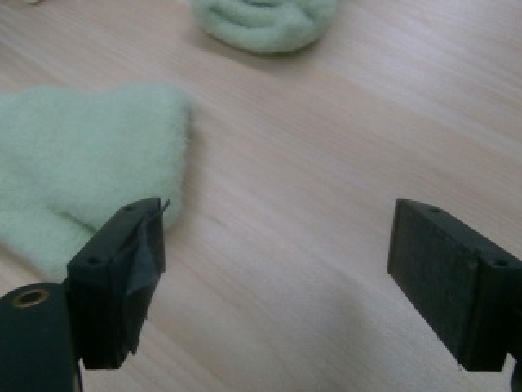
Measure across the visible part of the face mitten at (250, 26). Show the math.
Actual span ≈ 6.1 cm
Endpoints: (203, 26), (327, 26)
Span in pixels = 327 − 203 = 124 px
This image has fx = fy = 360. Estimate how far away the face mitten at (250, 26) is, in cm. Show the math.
Distance = focal length × actual span / span in pixels = 360 × 6.1 / 124 = 17.7 cm
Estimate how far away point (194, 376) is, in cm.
11.3
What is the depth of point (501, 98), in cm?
16.3
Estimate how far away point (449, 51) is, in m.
0.179
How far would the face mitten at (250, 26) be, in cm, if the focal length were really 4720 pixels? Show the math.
Distance = focal length × actual span / span in pixels = 4720 × 6.1 / 124 = 232.2 cm
